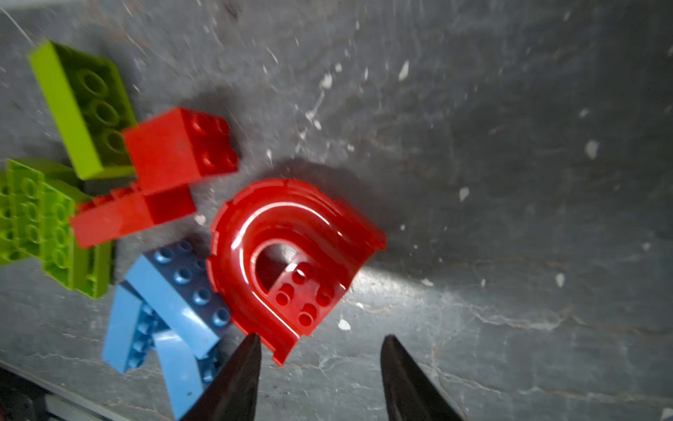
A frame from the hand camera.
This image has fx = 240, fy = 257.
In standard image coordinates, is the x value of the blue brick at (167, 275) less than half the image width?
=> yes
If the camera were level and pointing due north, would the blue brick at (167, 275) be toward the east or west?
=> west
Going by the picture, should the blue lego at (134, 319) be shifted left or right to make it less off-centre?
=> right
